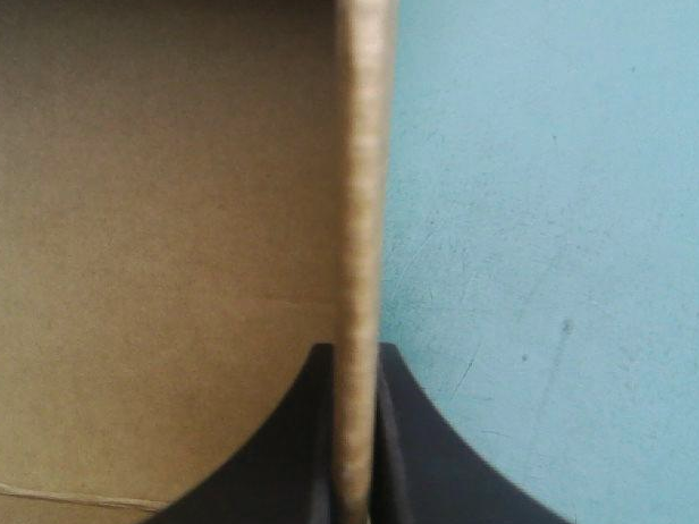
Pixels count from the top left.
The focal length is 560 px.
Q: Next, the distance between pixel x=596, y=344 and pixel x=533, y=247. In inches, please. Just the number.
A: 3.1
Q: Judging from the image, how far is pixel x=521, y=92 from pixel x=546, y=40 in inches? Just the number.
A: 2.0
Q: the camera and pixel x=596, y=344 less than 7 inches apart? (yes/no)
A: no
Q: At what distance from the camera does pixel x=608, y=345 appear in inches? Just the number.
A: 15.6
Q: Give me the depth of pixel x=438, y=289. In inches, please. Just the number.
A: 16.2
